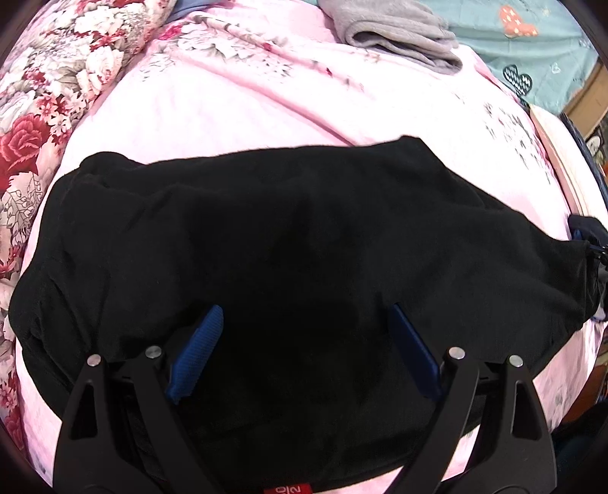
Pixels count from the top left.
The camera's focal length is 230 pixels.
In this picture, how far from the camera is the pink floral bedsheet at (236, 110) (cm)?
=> Roughly 17.6cm from the viewpoint.
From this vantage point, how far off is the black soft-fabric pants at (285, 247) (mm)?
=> Maybe 117mm.
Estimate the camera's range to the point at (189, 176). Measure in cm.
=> Roughly 12.3cm from the viewpoint.
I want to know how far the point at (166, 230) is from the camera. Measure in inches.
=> The depth is 4.1in.
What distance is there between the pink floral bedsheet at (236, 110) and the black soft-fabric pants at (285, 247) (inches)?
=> 5.6in
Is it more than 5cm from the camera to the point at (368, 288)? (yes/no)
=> yes
